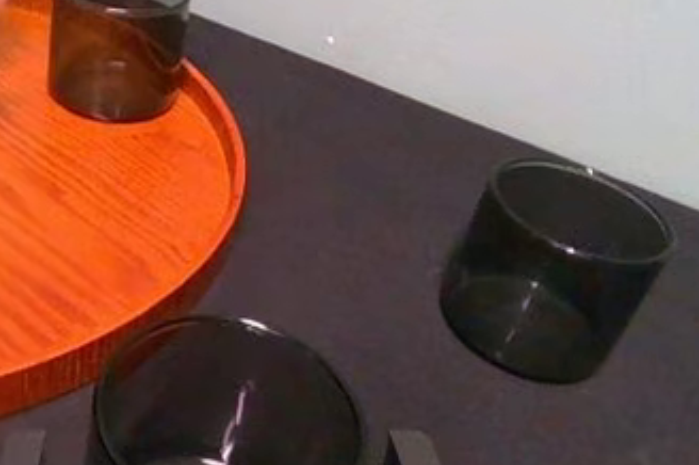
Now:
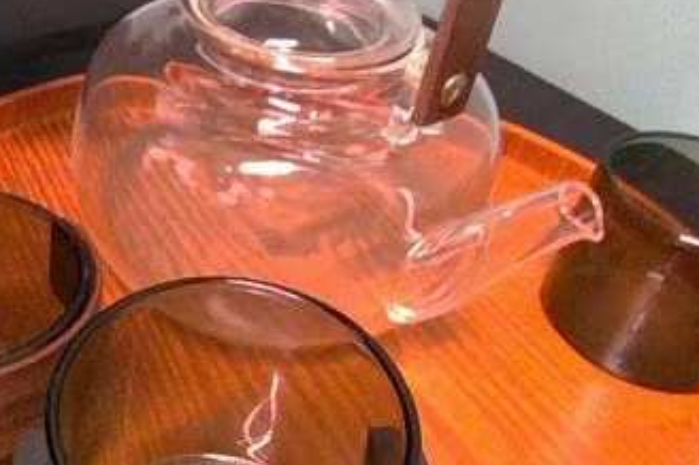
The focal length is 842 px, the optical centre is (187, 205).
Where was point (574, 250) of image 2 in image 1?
[58, 42]
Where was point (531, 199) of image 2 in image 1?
out of view
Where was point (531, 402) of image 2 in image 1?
[38, 140]
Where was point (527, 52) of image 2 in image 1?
out of view
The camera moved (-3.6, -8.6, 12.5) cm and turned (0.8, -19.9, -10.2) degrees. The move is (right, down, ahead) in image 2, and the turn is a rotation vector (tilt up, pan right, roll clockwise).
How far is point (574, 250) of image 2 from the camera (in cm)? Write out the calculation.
Match in image 1: (58, 42)
Lens distortion: small
Without the rotation = (58, 42) rotated by (-0.8, 19.9, 10.2) degrees = (383, 58)
Shift in y = 58 - 250 = -192 px
Pixels from centre = 58 - 205 = -147 px
Depth = (focal length * move down - pixels from centre * move ahead) / shift = (842 * (-8.6) - (-147) * 12.5) / (-192) = (-7241.2 - (-1837.5)) / (-192) = -5403.7 / (-192) = 28.1 cm
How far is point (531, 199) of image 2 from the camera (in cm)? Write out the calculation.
Match in image 1: out of view, so can't triangulate
Estimated depth: about 21.5 cm
